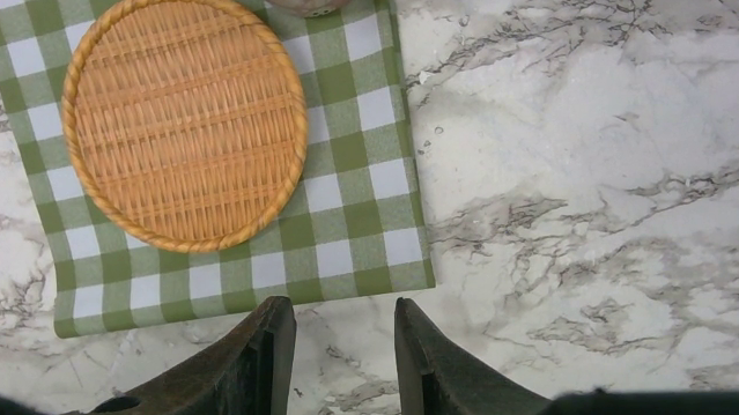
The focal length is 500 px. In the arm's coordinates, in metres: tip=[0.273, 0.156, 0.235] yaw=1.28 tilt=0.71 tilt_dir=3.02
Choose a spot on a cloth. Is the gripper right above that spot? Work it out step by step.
Cloth: pixel (341, 249)
Going straight down, the gripper lands at: (398, 222)
Offset right in the picture ≈ -0.041 m
Offset up in the picture ≈ -0.021 m
Picture right, in the arm's axes = (cos(yaw), sin(yaw)) = (cos(1.28), sin(1.28)) = (0.287, 0.958)
Picture up, in the arm's axes = (-sin(yaw), cos(yaw)) = (-0.958, 0.287)
Move = offset right × picture right + offset up × picture up = -0.041 × (0.287, 0.958) + (-0.021) × (-0.958, 0.287) = (0.008, -0.045) m
Target = tip + move = (0.273, 0.156) + (0.008, -0.045) = (0.281, 0.111) m
Distance to move = √(0.008² + (-0.045)²) = 0.046 m
Lined up (within 0.02 m)? 0.046 ≥ 0.02, so no
